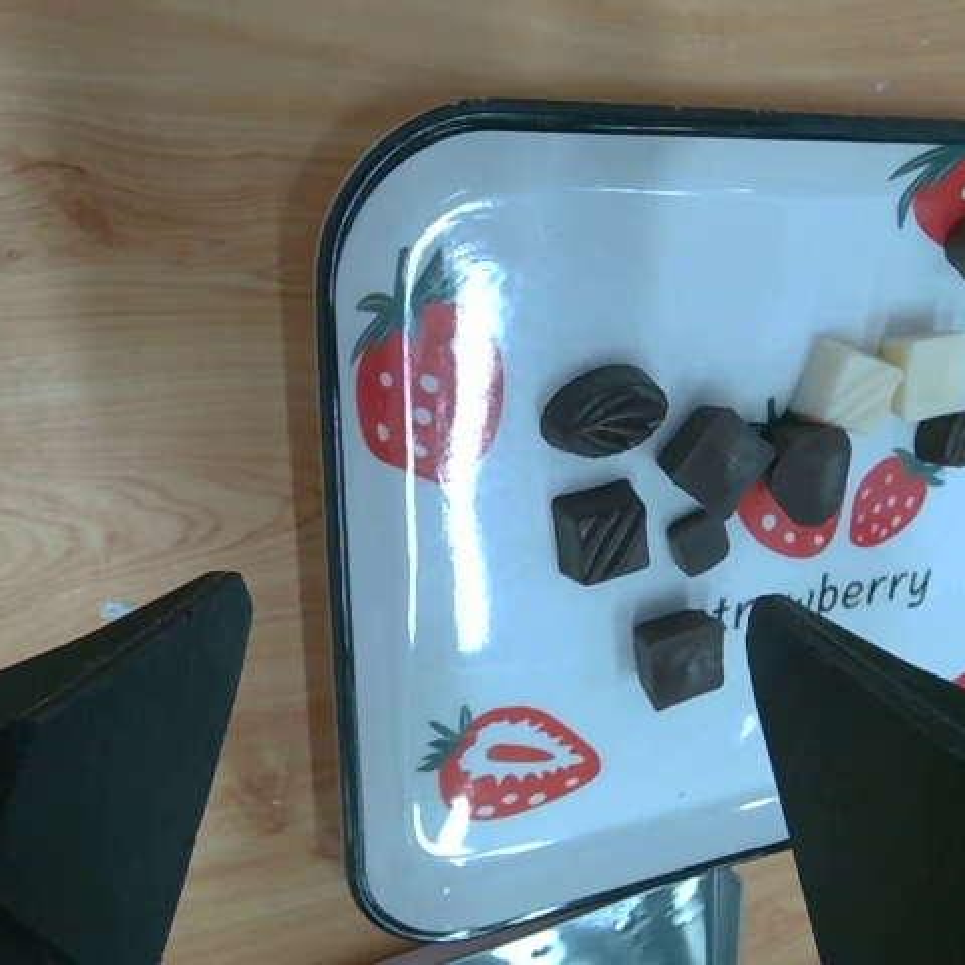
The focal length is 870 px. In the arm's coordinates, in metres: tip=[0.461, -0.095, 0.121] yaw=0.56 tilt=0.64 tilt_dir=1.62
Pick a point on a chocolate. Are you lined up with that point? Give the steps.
Chocolate: at (718, 461)
Spot straight below the gripper: (377, 453)
Offset right in the image ≈ 0.098 m
Offset up in the image ≈ -0.007 m
Image right, in the arm's axes = (cos(yaw), sin(yaw)) = (cos(0.56), sin(0.56)) = (0.847, 0.531)
Image up, in the arm's axes = (-sin(yaw), cos(yaw)) = (-0.531, 0.847)
Move = offset right × image right + offset up × image up = 0.098 × (0.847, 0.531) + (-0.007) × (-0.531, 0.847) = (0.087, 0.046) m
Goal = tip + move = (0.461, -0.095) + (0.087, 0.046) = (0.548, -0.049) m
Distance to move = √(0.087² + 0.046²) = 0.098 m
Lined up (within 0.02 m)? 0.098 ≥ 0.02, so no
